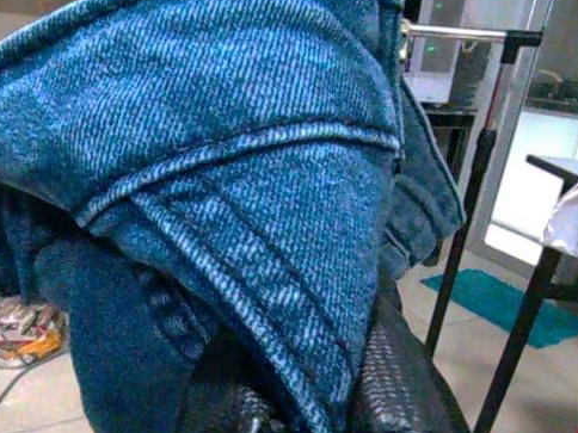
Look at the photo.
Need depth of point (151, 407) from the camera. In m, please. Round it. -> 0.10
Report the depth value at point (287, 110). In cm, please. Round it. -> 7
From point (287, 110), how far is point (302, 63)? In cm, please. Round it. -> 1
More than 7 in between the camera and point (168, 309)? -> no
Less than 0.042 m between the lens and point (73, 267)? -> no
